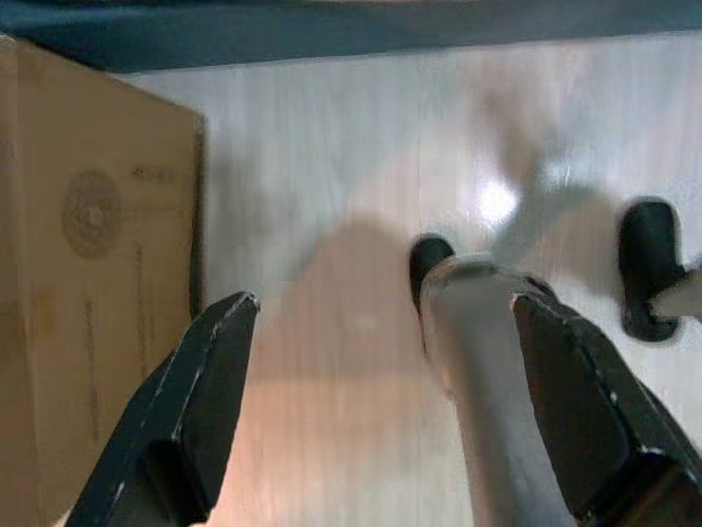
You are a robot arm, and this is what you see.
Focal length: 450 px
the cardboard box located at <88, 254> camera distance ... 39.9 cm.
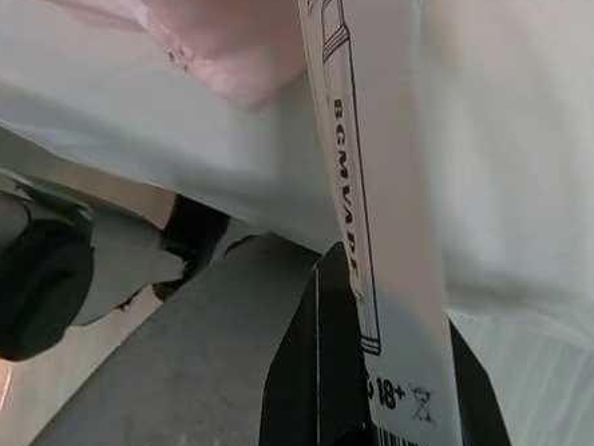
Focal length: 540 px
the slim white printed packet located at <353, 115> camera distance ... 6.3 cm.
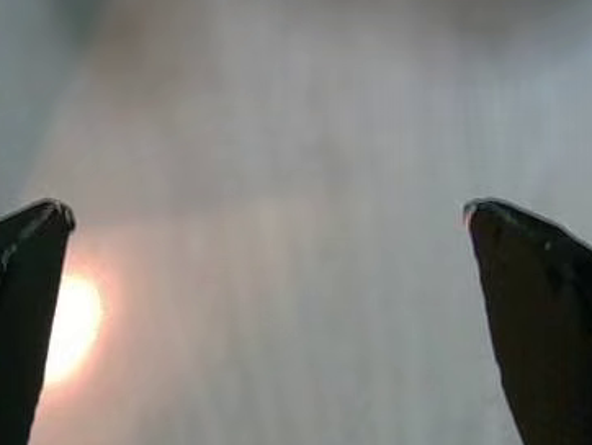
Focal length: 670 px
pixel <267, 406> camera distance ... 76.5 cm.
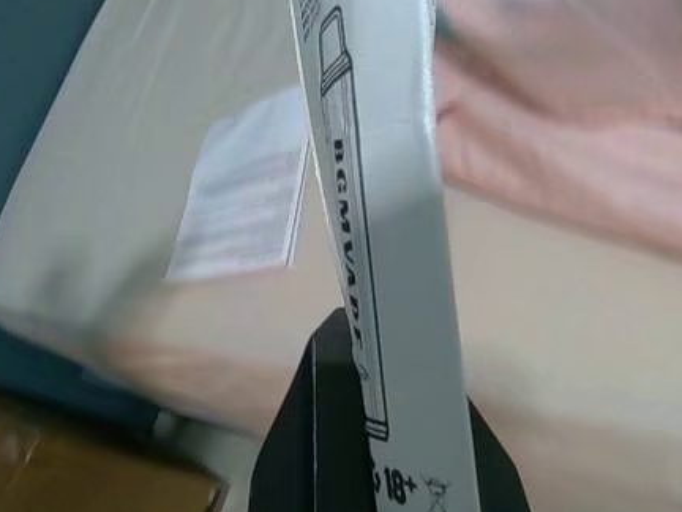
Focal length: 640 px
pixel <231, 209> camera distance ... 47.9 cm.
